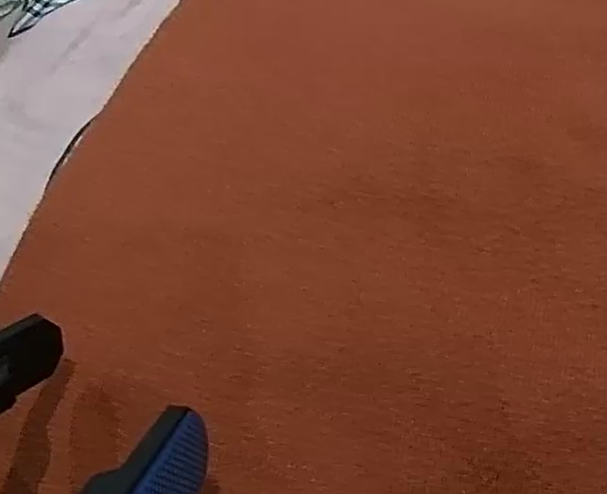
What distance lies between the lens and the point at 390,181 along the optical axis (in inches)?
6.66

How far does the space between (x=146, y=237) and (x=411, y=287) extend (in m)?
0.09

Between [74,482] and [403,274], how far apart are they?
4.42 inches

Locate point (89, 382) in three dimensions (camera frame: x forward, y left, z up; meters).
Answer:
(0.164, 0.066, -0.040)

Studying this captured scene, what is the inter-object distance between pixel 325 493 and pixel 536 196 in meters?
0.10

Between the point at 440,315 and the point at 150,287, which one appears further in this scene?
the point at 150,287

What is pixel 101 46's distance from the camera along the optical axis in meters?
0.36

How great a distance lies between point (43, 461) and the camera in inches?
6.20

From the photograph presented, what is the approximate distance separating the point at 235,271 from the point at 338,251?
3.1 cm

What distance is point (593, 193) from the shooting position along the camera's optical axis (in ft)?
0.47

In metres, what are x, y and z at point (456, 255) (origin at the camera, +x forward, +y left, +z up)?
(0.149, -0.040, -0.002)

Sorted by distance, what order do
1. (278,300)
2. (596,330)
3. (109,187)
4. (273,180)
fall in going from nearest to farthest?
(596,330)
(278,300)
(273,180)
(109,187)

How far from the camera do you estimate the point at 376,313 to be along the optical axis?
0.483ft

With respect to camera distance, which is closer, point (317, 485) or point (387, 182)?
point (317, 485)

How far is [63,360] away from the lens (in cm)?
17.2

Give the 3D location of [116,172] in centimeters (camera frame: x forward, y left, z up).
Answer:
(21.0, 7.1, 2.7)

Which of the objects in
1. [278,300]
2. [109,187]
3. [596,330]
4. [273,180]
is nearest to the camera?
[596,330]

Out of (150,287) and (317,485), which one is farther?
(150,287)

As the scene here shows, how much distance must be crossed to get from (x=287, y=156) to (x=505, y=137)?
6.9 centimetres

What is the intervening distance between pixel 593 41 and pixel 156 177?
0.16 meters

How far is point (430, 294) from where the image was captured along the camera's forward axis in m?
0.14

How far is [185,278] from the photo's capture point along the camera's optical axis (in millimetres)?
173

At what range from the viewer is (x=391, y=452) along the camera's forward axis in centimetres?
12.7
